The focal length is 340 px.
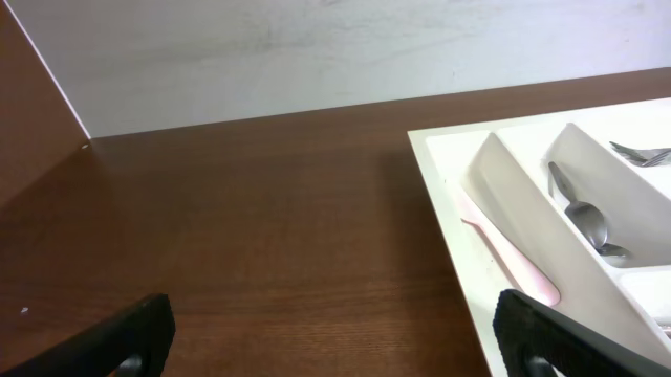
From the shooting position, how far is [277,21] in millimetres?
536

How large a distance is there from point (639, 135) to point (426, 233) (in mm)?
273

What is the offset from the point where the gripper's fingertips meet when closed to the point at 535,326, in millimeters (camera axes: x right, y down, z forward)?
(47, -2, -18)

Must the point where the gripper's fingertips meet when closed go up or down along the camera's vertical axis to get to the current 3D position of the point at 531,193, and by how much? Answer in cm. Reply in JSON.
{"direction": "up", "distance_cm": 3.0}

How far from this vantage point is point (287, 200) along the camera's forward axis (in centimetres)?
40.9

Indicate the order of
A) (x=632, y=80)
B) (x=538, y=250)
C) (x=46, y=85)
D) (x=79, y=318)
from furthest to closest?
(x=46, y=85), (x=632, y=80), (x=79, y=318), (x=538, y=250)

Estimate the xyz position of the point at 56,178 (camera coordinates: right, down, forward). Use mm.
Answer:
(-453, -17, 543)

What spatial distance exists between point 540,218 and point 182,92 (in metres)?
0.582

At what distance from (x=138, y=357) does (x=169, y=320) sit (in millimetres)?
14

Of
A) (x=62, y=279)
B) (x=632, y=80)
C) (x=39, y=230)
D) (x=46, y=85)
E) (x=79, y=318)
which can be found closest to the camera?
(x=79, y=318)

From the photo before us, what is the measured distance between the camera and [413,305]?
0.272 m

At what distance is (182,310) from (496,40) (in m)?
0.576

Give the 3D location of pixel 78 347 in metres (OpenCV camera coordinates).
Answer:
(-0.049, 0.030, 0.064)

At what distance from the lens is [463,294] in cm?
22.7

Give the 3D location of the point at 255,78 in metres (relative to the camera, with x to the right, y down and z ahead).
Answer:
(-0.141, -0.193, 0.587)

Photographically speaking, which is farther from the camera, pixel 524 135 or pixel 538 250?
pixel 524 135

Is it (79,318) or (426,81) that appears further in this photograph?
(426,81)

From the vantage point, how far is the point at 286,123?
23.17 inches

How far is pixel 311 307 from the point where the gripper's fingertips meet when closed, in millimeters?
201

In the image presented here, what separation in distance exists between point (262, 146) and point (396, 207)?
258 millimetres

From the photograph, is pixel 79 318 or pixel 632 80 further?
pixel 632 80

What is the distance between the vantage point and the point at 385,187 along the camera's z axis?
1.320 feet

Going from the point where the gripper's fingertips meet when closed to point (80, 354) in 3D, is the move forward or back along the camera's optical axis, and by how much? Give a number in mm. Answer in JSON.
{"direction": "back", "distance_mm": 33}

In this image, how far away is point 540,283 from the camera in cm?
26.8

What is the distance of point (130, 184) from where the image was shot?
49.3 cm

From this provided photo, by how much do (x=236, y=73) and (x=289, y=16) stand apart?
0.133m

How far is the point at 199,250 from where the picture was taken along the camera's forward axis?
14.19 inches
